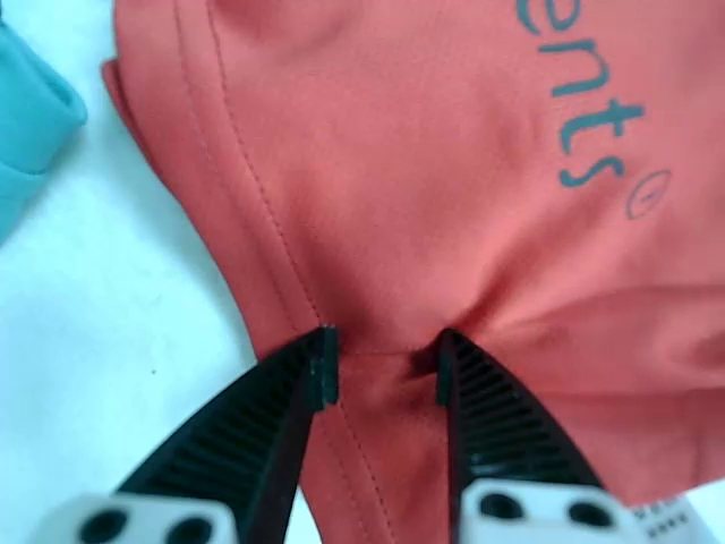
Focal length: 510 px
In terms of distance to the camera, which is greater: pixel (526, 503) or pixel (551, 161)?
pixel (551, 161)
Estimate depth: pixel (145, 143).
12.7 centimeters
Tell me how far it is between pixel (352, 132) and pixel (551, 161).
5.3 centimeters
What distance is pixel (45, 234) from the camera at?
13.1 centimeters
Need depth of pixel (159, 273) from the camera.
13.6 centimeters
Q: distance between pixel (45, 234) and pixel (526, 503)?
12.5 centimeters
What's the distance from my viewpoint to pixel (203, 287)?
13.8 centimeters
